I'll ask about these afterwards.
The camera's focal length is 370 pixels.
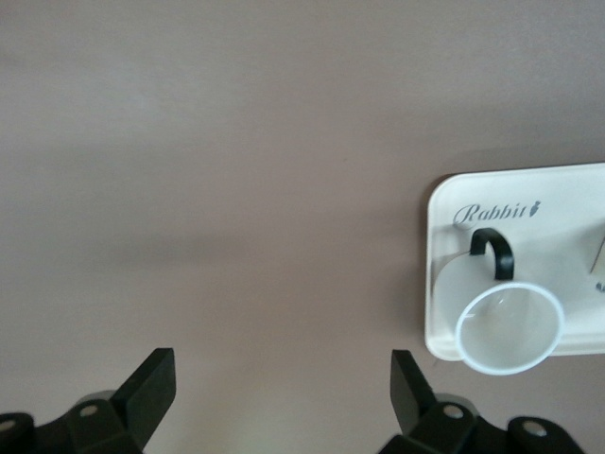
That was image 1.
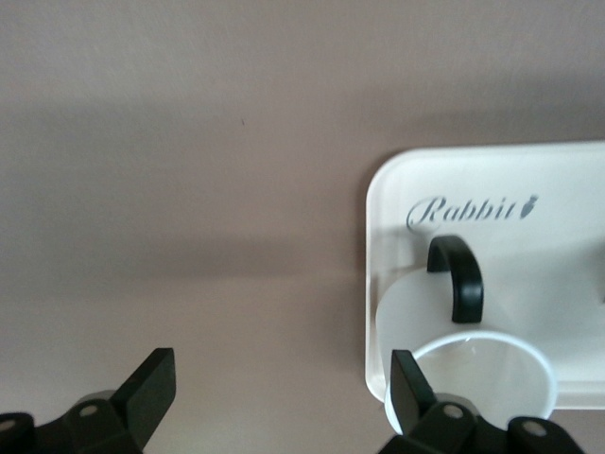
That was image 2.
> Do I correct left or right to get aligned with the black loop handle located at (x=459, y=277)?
right
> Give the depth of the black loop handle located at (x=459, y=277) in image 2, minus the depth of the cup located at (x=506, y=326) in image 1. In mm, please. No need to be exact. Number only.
-184
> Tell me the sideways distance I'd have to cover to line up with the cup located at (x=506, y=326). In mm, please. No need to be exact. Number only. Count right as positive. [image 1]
+221
